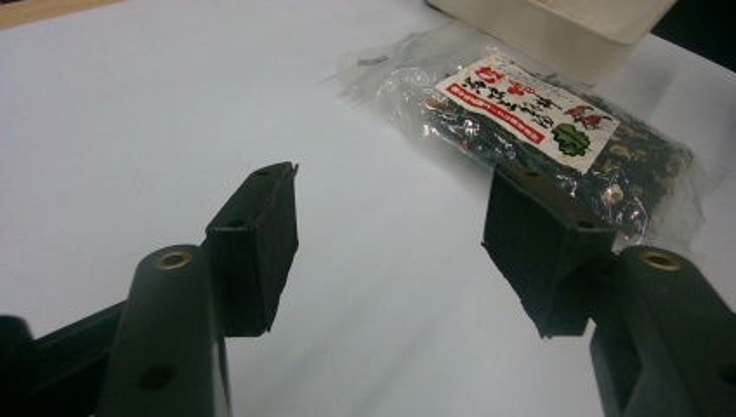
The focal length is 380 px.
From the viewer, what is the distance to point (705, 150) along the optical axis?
0.34 metres

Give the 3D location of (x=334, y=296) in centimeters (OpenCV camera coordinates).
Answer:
(-1.7, 4.5, 19.4)

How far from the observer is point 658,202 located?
251 millimetres

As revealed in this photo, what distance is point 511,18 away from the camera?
0.36 m

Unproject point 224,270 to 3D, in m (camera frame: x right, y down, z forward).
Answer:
(-0.030, 0.013, 0.078)

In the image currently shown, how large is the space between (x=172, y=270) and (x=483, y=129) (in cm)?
23.0

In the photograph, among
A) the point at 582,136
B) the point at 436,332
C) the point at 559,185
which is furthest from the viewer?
the point at 582,136

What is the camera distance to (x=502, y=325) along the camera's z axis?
200 mm

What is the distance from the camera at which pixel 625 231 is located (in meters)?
0.23

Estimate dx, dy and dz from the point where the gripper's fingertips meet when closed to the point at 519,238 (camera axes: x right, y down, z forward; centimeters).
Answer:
(3.3, 1.2, -1.4)

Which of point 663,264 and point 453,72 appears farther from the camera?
point 453,72

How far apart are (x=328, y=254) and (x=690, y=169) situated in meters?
0.29

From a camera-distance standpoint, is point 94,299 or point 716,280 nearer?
point 94,299

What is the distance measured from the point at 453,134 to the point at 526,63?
15.4 centimetres

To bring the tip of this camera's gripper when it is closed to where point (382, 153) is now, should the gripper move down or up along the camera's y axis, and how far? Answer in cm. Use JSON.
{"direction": "up", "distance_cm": 3.4}

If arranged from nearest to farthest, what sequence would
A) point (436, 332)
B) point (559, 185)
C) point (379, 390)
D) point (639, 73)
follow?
point (379, 390), point (436, 332), point (559, 185), point (639, 73)

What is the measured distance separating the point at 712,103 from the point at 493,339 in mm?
400

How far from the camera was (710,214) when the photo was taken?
0.29m

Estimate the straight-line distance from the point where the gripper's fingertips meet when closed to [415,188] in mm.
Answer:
144

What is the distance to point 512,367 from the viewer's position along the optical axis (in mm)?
187

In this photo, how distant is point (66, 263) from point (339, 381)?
0.14 m

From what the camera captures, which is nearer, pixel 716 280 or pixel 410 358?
pixel 410 358

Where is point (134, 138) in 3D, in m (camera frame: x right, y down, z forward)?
(-0.146, -0.044, 0.235)

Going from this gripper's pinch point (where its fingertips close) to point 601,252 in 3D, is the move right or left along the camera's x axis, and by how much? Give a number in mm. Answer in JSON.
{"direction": "right", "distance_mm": 44}

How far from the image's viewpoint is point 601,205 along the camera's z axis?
0.24 meters

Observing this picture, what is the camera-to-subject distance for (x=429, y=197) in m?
0.25

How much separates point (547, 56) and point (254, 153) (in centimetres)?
29.4
